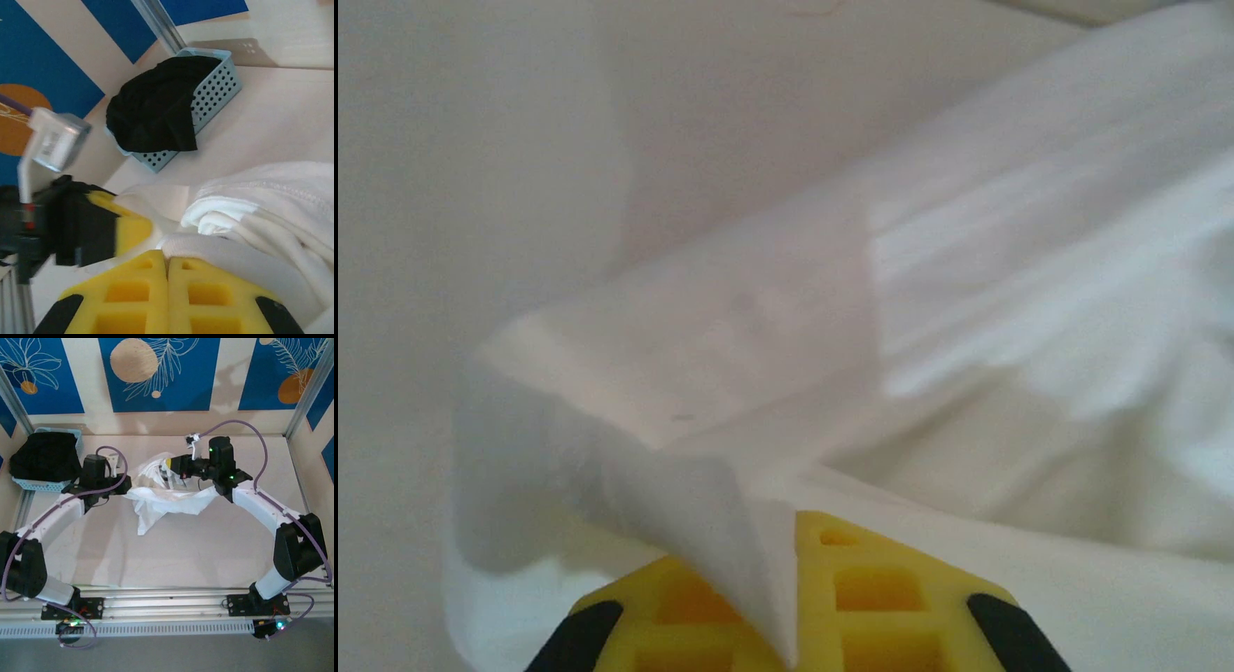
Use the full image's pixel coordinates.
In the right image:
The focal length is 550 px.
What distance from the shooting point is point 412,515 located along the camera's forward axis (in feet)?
0.663

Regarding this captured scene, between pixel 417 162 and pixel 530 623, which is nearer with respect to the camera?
pixel 530 623

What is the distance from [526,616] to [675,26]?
32.2 centimetres

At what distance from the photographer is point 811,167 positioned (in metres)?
0.344

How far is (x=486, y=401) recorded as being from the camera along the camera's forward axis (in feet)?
0.728

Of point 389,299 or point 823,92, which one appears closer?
point 389,299

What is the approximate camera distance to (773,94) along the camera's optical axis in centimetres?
35.1

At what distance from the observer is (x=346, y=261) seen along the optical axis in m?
0.219

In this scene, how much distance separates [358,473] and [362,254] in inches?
3.47

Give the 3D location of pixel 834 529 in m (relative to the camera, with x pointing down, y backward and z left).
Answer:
(0.029, -0.082, -0.007)

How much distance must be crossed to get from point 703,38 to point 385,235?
8.45 inches

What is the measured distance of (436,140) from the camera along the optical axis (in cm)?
24.9

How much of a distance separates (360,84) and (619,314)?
151 mm

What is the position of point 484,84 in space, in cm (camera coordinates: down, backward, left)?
(-12.3, -26.8, 14.9)

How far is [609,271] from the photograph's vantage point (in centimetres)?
26.5

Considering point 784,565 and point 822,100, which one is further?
point 822,100

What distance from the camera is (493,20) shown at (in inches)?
11.05
